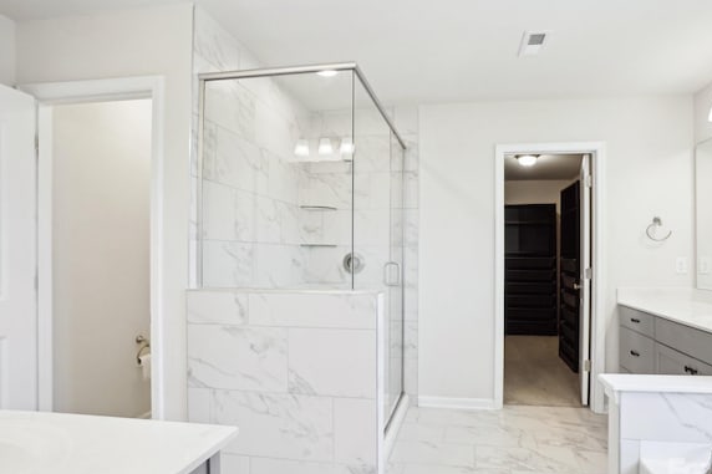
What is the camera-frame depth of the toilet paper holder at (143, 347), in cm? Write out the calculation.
Edge pixels: (140, 334), (141, 364)
Physical span across the line of sight ≈ 21.2 cm
Span in the image = √((141 - 140)² + (364 - 334)²) = 30 px
Focal length ≈ 420 px
Depth = focal length × physical span / span in the image = 420 × 21.2 / 30 = 296.8 cm
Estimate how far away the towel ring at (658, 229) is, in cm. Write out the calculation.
Edge pixels: (651, 219), (668, 238)
Physical span across the line of sight ≈ 19.2 cm
Span in the image = √((668 - 651)² + (238 - 219)²) = 25 px
Depth = focal length × physical span / span in the image = 420 × 19.2 / 25 = 322.6 cm
